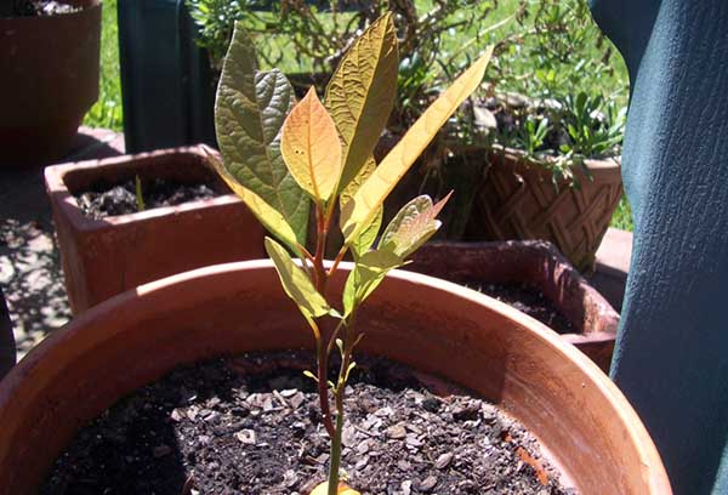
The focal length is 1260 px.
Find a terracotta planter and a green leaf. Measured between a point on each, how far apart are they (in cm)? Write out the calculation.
Terracotta planter: at (144, 231), depth ≈ 139.3 cm
Green leaf: at (256, 131), depth ≈ 74.1 cm
Difference across the image ≈ 18.6 cm
Depth difference = 139.3 − 74.1 = 65.2 cm
Total distance = √(difference across the image² + depth difference²) = √(18.6² + 65.2²) = 67.8 cm
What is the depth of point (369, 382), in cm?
97.5
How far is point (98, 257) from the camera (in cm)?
135.4
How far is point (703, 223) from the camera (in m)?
0.828
